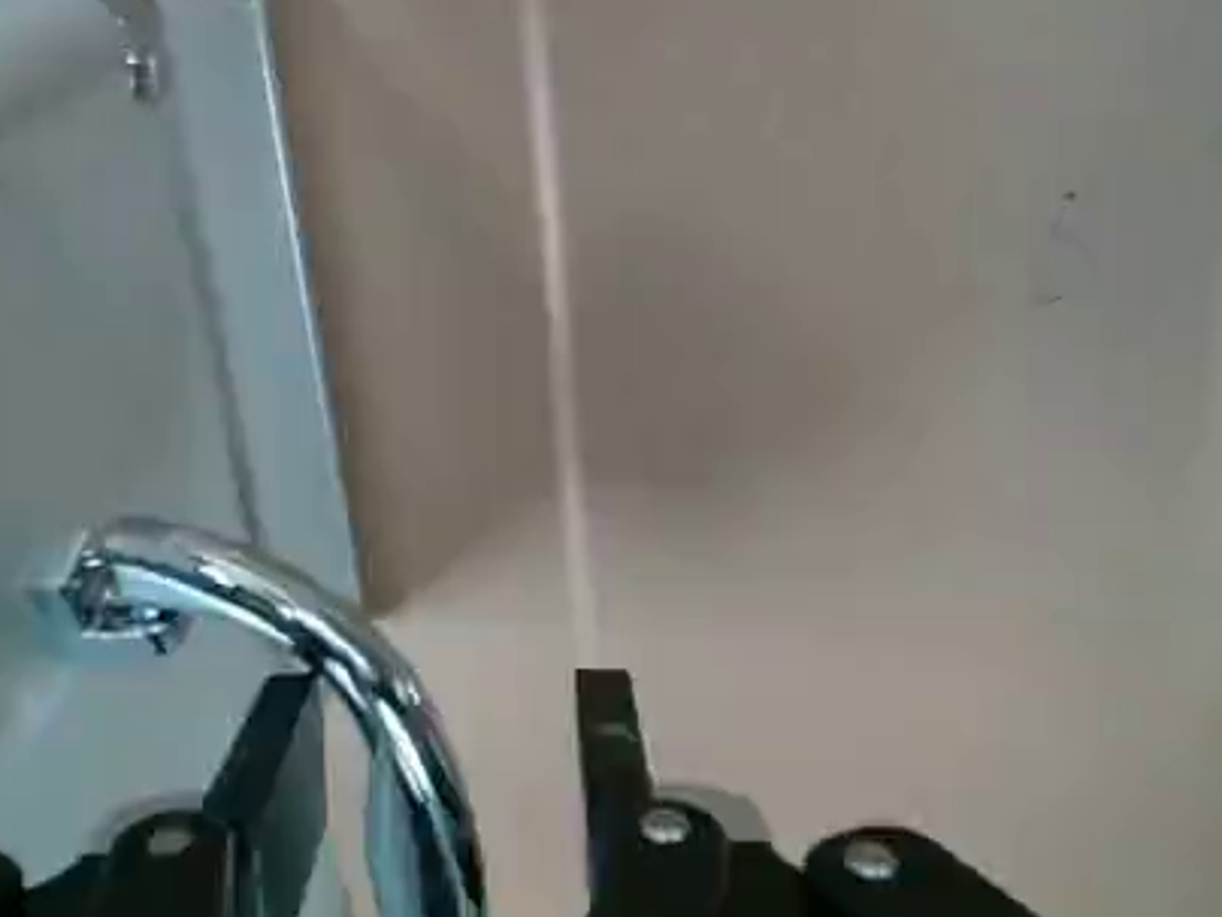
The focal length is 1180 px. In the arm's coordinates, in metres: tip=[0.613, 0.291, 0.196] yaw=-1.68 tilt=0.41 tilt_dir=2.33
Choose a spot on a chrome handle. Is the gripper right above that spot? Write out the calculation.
Chrome handle: pixel (361, 679)
Spot straight below the gripper: (678, 235)
Offset right in the image ~ -0.013 m
Offset up in the image ~ 0.007 m, after correcting for the viewing angle (in raw pixels, the point is below the landing spot)
Image right, in the arm's axes = (cos(yaw), sin(yaw)) = (cos(-1.68), sin(-1.68)) = (-0.109, -0.994)
Image up, in the arm's axes = (-sin(yaw), cos(yaw)) = (0.994, -0.109)
Move = offset right * image right + offset up * image up = -0.013 * (-0.109, -0.994) + 0.007 * (0.994, -0.109) = (0.008, 0.012) m
Target = tip + move = (0.613, 0.291) + (0.008, 0.012) = (0.621, 0.303) m
Distance to move = sqrt(0.008**2 + 0.012**2) = 0.014 m
Lined up (within 0.02 m)? 0.014 < 0.02, so yes
